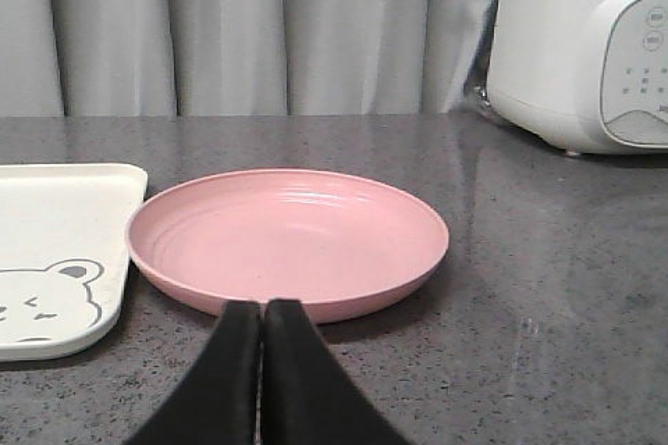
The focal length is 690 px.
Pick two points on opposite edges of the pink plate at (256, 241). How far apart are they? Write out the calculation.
Real span: about 18.9 cm
Endpoints: (127, 231), (444, 257)
Span in pixels = sqrt((444 - 127)^2 + (257 - 231)^2) = 318 px
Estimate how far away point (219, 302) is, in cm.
34.9
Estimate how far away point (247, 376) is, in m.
0.090
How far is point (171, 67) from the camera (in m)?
0.783
